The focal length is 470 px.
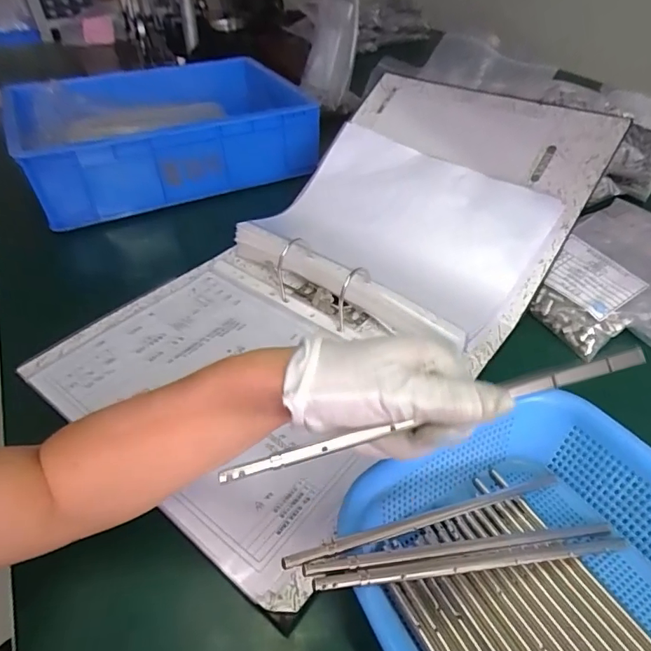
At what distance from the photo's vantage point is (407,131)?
0.624 m

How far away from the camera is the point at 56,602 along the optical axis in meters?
0.302

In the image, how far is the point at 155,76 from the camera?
0.751 meters

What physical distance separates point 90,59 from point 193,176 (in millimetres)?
716

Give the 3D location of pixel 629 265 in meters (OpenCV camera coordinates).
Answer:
(0.324, -0.064, 0.480)

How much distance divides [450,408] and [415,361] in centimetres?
2.9

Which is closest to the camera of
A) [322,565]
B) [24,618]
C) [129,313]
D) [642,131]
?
[322,565]

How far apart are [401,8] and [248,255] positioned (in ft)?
3.308

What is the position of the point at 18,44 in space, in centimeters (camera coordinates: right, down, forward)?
(-87.0, -79.9, 136.1)

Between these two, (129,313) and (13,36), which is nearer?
(129,313)

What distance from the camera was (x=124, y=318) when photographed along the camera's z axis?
19.21 inches

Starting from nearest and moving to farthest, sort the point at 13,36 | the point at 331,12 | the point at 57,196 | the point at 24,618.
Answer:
1. the point at 24,618
2. the point at 57,196
3. the point at 331,12
4. the point at 13,36

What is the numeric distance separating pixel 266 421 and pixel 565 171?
0.466m

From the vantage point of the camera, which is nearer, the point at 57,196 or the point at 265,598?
the point at 265,598

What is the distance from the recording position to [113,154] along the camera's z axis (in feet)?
1.886

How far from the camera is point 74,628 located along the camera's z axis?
0.296 m

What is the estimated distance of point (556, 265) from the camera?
1.620 feet

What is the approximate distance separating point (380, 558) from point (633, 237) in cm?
47.2

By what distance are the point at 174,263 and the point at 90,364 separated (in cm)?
27.8

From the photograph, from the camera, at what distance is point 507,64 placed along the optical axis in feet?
1.963

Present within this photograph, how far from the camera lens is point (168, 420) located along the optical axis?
0.269 metres

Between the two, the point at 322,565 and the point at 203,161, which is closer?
the point at 322,565

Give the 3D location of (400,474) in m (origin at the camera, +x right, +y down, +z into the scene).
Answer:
(0.050, 0.098, 0.306)
